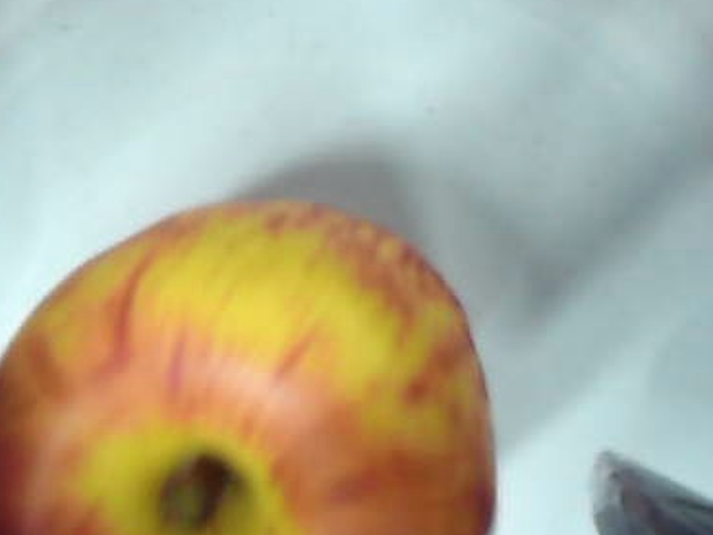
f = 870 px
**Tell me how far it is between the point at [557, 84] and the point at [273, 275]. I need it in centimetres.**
7.2 centimetres

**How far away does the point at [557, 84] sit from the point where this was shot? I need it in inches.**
5.7 inches

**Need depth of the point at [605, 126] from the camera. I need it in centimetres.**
14.5 centimetres

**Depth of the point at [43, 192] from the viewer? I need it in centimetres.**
14.9 centimetres

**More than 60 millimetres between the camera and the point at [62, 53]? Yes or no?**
yes

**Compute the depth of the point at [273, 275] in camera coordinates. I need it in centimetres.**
9.3 centimetres

